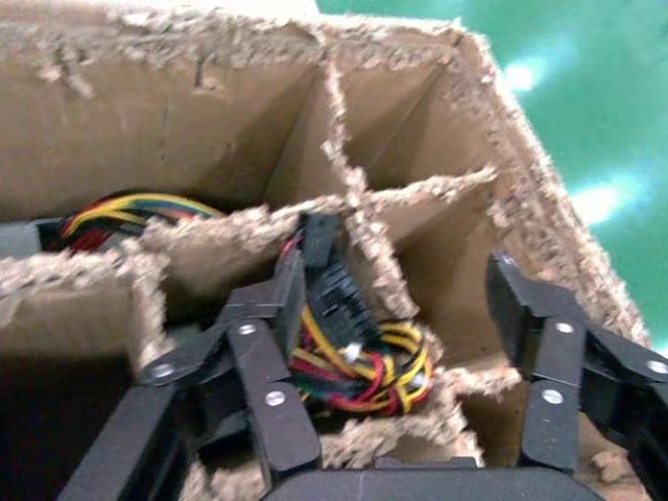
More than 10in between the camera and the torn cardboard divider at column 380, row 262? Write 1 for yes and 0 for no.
0
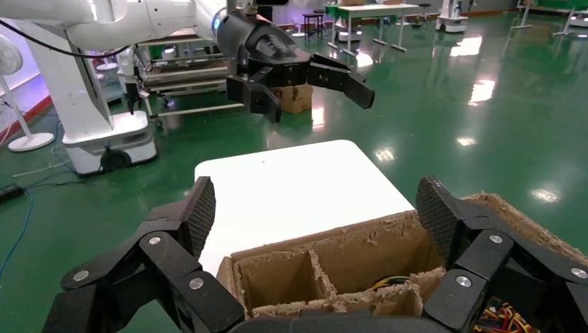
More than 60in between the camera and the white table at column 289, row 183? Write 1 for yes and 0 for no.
0
